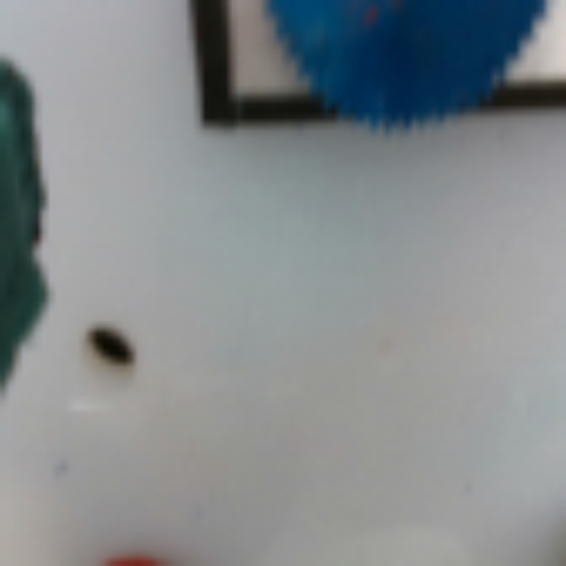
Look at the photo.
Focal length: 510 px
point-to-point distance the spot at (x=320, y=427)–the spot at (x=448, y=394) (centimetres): 10.3
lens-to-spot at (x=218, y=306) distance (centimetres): 36.6
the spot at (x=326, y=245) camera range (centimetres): 34.8
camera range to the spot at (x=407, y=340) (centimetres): 36.3
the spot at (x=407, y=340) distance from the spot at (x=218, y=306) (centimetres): 14.0
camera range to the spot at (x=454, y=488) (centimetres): 39.9
